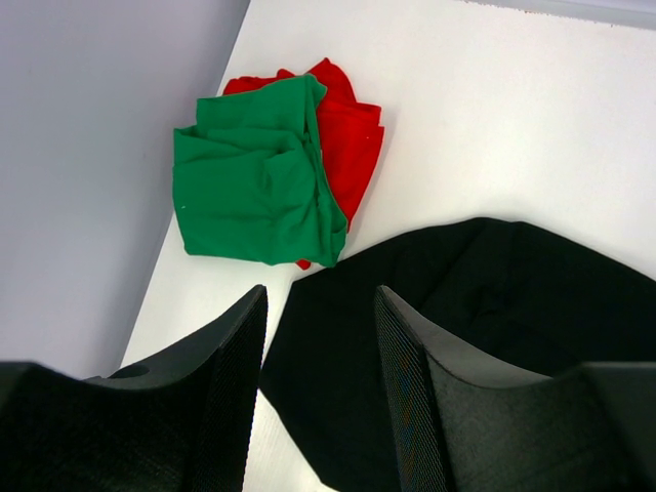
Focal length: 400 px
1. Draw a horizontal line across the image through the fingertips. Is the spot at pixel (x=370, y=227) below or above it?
Above.
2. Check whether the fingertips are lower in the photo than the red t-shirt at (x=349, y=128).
Yes.
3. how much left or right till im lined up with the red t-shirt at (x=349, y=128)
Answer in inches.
Right by 1.2 inches.
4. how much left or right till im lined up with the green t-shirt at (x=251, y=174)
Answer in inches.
Left by 3.4 inches.
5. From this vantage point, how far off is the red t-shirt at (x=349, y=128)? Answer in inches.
18.3 inches.
